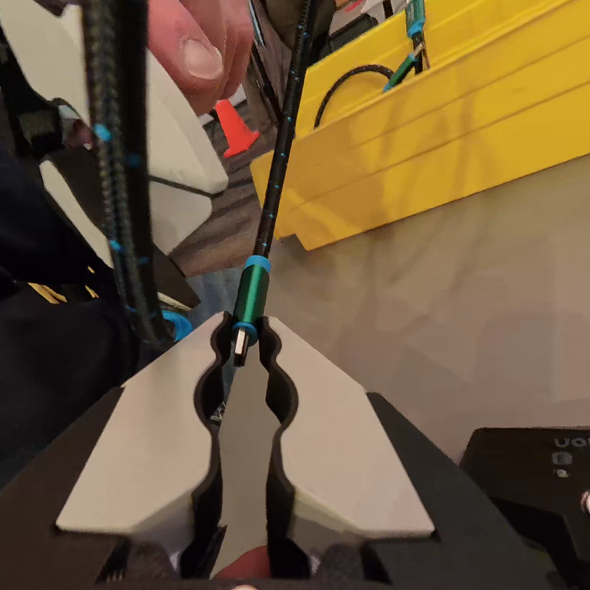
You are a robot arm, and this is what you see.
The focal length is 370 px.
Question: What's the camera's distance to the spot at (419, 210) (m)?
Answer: 0.348 m

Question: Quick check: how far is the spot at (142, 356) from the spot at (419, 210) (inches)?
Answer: 10.5 in

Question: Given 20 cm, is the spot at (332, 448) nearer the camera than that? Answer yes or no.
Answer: yes

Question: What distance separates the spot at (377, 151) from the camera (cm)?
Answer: 31.2 cm

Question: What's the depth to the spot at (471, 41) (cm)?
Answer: 43.7 cm

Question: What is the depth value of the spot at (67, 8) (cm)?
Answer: 10.0 cm

